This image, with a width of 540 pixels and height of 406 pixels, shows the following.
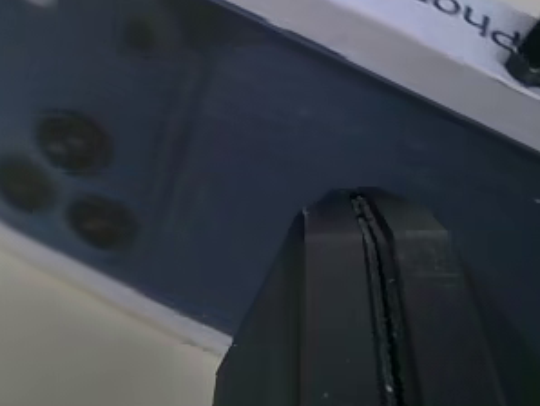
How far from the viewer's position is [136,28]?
0.375ft

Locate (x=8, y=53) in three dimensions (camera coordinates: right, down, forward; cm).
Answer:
(-4.7, -2.7, 12.7)

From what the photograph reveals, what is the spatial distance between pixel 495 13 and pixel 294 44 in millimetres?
36

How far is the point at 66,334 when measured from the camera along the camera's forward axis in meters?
0.152

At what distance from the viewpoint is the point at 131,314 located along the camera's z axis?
16.2 centimetres

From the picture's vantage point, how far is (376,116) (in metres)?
0.114

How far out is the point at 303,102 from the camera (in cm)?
11.5

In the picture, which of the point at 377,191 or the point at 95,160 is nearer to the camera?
the point at 377,191

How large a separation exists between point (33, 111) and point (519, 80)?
87mm

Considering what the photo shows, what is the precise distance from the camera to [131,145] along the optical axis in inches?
5.12

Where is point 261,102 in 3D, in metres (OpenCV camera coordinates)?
(-0.001, -0.017, 0.117)

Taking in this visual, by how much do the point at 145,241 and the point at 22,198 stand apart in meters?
0.029

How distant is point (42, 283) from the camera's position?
0.160m

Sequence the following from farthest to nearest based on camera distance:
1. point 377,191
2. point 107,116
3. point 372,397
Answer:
point 107,116, point 377,191, point 372,397

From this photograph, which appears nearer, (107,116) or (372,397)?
(372,397)

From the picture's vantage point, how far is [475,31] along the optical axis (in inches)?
4.37

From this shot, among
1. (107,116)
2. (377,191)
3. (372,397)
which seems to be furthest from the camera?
(107,116)

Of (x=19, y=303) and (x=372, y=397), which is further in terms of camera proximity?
(x=19, y=303)

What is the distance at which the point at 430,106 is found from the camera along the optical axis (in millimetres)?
110

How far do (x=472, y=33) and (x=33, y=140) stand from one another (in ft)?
0.277

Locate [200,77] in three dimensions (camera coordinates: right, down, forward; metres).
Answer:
(-0.011, -0.021, 0.117)

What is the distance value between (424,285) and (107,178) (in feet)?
0.276

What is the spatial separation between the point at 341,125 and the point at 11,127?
0.066m
